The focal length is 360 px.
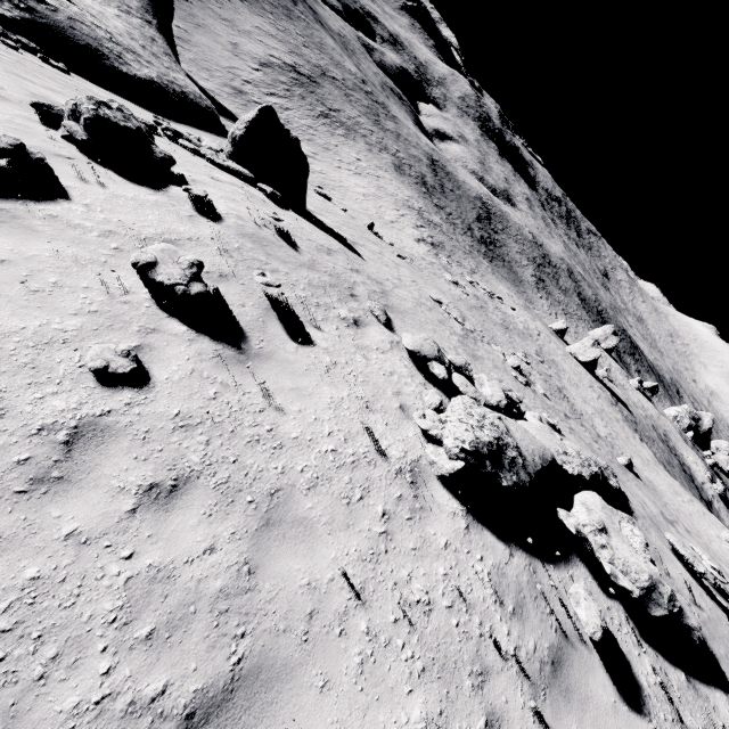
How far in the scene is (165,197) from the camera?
7.81 meters

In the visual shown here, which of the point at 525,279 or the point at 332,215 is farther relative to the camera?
the point at 525,279

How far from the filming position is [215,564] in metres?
3.70

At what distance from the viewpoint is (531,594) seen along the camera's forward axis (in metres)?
5.14

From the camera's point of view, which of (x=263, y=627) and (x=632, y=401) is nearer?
(x=263, y=627)

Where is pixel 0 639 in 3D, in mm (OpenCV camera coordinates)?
(-2755, 2083, 2760)

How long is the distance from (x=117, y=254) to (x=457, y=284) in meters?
24.0

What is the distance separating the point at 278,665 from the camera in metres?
3.44

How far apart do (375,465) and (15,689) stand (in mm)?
3873

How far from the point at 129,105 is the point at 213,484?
1979 centimetres

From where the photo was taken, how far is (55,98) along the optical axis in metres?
9.79

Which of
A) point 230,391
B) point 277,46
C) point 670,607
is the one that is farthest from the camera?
point 277,46

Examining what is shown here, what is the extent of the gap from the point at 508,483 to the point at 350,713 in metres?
3.54

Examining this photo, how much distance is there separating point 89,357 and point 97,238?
2.81 m

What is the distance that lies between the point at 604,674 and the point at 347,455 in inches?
179

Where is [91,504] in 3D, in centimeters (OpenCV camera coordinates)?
(-262, 134, 351)

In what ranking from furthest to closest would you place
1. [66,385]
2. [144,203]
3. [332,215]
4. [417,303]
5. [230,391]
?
[332,215] → [417,303] → [144,203] → [230,391] → [66,385]

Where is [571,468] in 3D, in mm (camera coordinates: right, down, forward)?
(4097, 2065, 7223)

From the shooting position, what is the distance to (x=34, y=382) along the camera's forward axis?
3951 millimetres

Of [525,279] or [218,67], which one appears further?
[525,279]

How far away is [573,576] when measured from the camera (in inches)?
233

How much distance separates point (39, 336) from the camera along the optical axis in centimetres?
434

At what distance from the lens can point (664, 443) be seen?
4175cm
